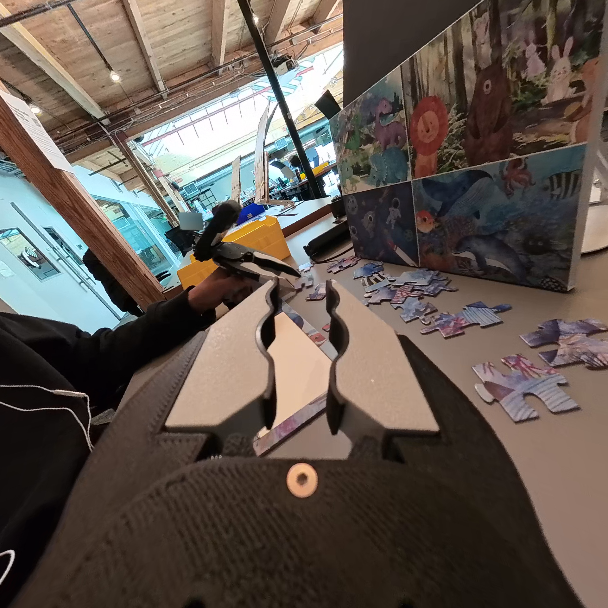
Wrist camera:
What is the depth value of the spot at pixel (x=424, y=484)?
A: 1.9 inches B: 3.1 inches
A

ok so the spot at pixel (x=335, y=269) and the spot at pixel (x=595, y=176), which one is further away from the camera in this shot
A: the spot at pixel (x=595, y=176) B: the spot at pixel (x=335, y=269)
B

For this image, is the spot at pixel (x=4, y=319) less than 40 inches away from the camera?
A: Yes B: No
A

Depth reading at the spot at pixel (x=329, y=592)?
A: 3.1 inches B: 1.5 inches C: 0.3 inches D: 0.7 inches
B

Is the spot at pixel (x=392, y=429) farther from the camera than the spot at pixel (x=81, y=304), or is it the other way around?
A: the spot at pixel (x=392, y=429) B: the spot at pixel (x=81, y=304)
B

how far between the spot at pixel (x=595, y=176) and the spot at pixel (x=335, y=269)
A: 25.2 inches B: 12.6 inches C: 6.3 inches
B

